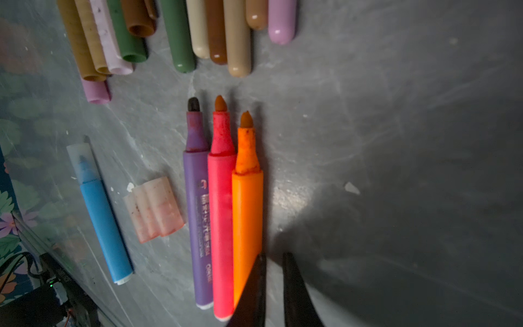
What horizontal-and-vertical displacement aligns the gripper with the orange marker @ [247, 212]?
left: 1.1 cm, up: 2.7 cm
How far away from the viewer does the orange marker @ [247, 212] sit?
about 8.6 cm
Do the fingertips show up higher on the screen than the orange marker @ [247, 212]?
no
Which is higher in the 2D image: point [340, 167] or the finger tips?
point [340, 167]
